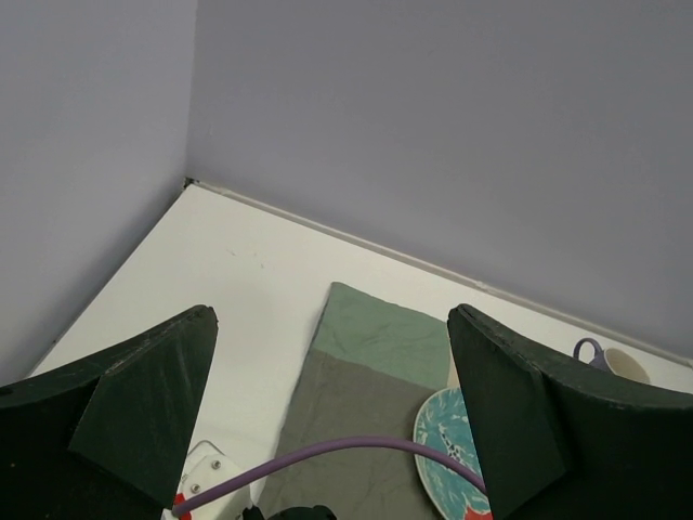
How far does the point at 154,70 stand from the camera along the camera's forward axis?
55.9 centimetres

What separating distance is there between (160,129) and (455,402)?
59.7cm

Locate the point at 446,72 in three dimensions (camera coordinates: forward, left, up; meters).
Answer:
(0.615, -0.142, 0.283)

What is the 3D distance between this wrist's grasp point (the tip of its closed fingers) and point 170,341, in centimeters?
5.6

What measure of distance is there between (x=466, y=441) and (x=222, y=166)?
0.615 meters

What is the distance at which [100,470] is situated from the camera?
0.266ft

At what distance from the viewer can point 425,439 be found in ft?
1.807

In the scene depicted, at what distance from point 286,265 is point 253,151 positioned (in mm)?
217

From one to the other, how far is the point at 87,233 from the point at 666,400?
0.613 meters

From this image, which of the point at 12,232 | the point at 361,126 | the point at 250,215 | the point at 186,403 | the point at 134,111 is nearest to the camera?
the point at 186,403

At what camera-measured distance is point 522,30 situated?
1.854ft

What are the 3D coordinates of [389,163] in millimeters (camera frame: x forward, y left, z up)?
(726, -68, 177)

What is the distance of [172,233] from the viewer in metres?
0.678

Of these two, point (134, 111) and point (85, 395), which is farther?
point (134, 111)

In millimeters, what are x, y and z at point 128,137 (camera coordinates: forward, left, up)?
(557, 293, 171)

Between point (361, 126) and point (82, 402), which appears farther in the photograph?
point (361, 126)

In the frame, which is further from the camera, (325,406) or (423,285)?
(423,285)

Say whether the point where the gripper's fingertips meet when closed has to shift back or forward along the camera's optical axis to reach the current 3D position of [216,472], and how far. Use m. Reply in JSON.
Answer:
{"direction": "forward", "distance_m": 0.140}

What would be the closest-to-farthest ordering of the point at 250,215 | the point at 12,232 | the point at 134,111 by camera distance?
the point at 12,232, the point at 134,111, the point at 250,215

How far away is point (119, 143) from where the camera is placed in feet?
1.776

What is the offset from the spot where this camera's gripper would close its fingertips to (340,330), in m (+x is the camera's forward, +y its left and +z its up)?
(0.490, 0.008, -0.081)

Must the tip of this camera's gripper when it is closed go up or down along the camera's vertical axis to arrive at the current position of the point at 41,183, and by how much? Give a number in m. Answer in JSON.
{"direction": "up", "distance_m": 0.100}

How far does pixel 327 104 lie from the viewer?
67.5 cm

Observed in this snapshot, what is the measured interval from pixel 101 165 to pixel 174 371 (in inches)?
19.78

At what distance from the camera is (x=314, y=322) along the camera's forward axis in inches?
25.43

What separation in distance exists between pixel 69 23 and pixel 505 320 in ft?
2.502

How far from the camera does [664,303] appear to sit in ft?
2.731
